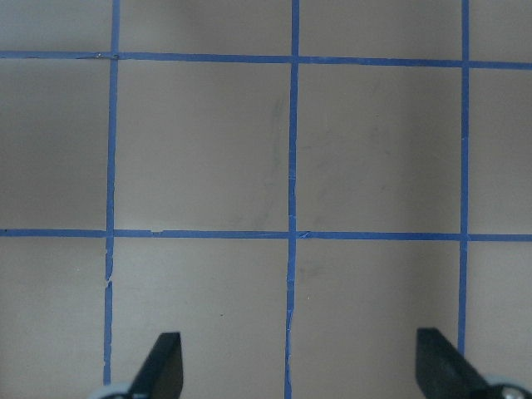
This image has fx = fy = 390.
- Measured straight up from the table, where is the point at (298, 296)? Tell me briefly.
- Its height is 0.0 cm.
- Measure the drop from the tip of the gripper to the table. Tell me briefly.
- The tips are 36.2 cm up.
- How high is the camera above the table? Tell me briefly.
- It's 52.1 cm up.
